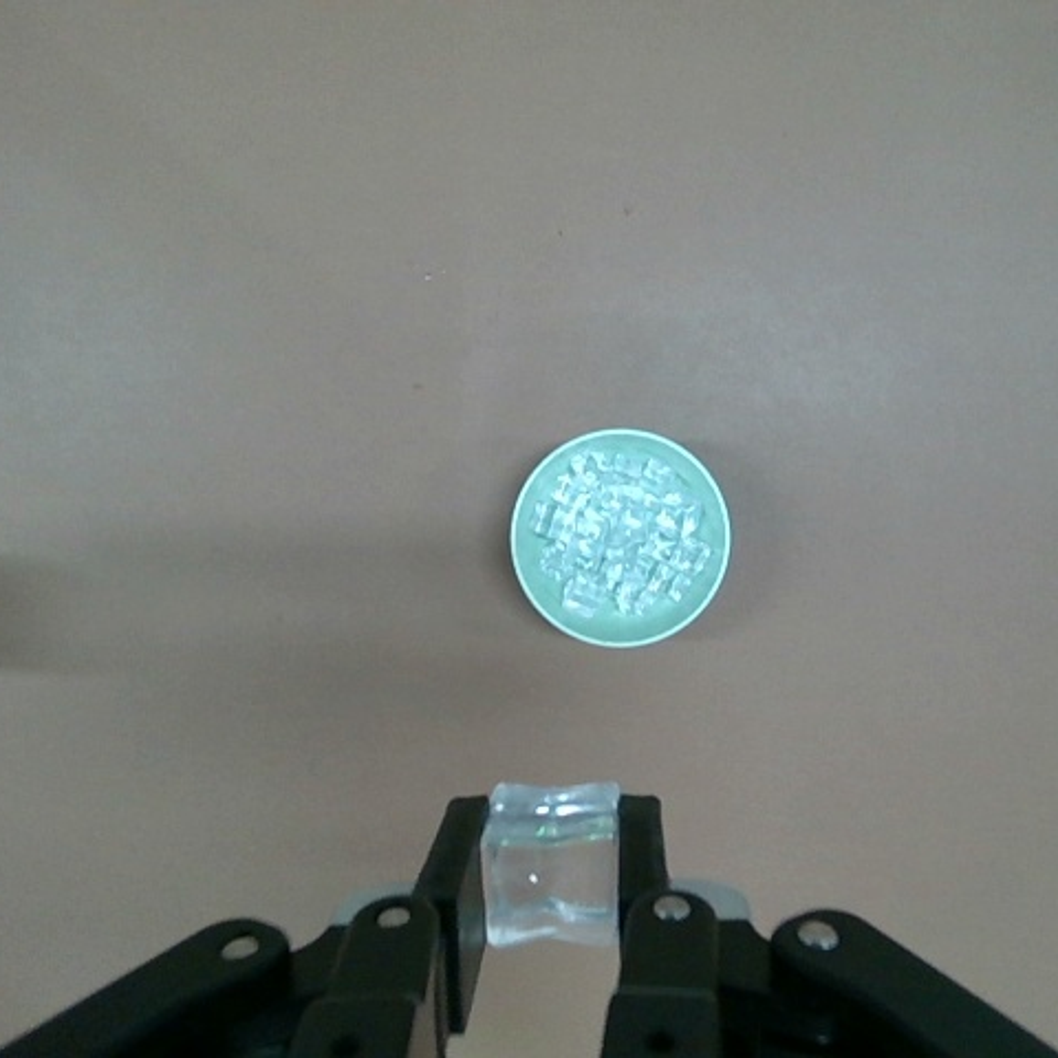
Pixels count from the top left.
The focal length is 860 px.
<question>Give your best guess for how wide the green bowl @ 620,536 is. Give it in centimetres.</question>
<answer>About 13.8 centimetres across.</answer>
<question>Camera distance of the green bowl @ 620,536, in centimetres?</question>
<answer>Around 55.1 centimetres.</answer>
